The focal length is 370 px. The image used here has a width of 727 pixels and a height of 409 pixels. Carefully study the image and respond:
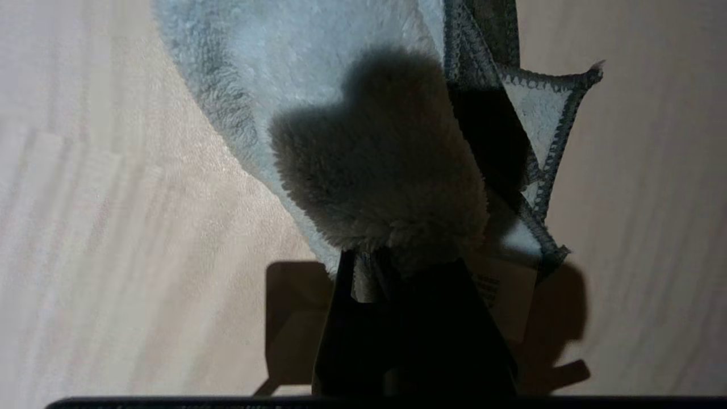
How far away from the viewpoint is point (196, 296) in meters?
0.147

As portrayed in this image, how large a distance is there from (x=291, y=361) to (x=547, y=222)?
0.394ft

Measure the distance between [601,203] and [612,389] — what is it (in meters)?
0.089

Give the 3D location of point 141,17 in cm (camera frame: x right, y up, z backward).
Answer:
(-8.1, 6.8, -13.1)

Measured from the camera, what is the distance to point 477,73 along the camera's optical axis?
13.1 centimetres

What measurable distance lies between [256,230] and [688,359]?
0.196 metres

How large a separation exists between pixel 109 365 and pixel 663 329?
237 millimetres

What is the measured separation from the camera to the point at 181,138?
13.8 centimetres

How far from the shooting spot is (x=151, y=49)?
0.436ft

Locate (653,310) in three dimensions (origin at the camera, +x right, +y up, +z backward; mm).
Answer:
(125, -45, -156)

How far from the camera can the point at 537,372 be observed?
164 millimetres

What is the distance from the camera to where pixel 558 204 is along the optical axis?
14.6cm

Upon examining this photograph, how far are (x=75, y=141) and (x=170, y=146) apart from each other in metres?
0.035

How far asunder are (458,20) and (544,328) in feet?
0.431

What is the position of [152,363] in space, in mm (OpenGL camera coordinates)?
(-89, -66, -151)

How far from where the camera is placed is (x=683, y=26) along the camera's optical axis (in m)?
0.139

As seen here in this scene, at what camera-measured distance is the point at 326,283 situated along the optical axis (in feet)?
0.493

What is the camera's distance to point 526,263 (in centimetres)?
14.4
